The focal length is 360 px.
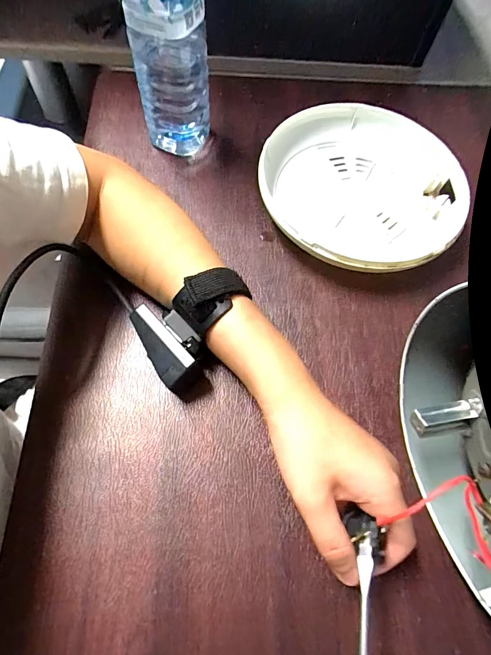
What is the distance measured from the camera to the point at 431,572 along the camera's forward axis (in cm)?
25.4

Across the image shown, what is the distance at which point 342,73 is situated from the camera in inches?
18.54

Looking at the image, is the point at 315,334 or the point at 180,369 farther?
the point at 315,334

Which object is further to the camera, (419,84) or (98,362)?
(419,84)

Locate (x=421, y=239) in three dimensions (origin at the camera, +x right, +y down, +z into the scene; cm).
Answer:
(18.0, -9.0, 37.0)

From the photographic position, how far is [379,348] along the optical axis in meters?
0.321

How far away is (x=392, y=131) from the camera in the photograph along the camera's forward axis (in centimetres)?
39.6

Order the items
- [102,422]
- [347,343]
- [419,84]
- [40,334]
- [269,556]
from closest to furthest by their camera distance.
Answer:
[269,556], [102,422], [347,343], [40,334], [419,84]

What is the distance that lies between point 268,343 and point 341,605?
181 mm

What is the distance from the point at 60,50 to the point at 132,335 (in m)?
0.388

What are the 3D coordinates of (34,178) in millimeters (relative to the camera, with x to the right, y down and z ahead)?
(-134, -95, 230)

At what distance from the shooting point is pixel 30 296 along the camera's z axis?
427 millimetres

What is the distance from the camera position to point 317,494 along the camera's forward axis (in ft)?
0.702

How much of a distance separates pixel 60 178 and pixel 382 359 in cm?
28.7

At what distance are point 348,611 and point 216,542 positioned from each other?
0.097 metres

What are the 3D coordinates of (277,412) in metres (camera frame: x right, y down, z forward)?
(0.021, 0.055, 0.236)

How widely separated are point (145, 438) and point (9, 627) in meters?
0.168

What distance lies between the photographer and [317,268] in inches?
13.64

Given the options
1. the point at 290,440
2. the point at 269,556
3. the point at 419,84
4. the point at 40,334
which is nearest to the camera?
the point at 290,440

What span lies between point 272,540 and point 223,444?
7.4cm

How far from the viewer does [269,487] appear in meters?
0.270

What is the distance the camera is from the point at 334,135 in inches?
16.31

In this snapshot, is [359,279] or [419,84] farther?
[419,84]
